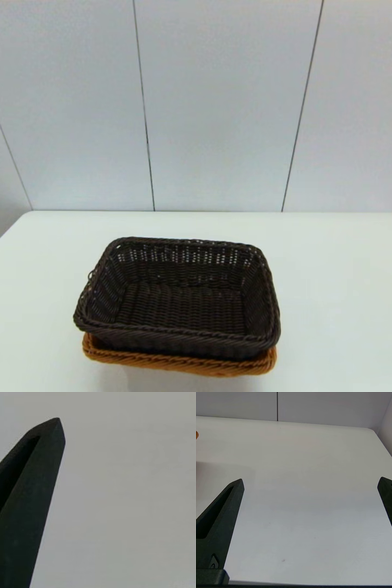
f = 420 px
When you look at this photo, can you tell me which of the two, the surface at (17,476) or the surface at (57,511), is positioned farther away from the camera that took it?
The surface at (57,511).
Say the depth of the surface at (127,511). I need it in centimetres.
About 33.5 centimetres.
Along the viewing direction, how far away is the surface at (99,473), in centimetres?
About 36.5 centimetres.
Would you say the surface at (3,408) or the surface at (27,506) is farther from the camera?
The surface at (3,408).
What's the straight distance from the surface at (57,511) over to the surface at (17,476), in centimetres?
About 24.9 centimetres.
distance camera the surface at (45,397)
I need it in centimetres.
About 44.5 centimetres.
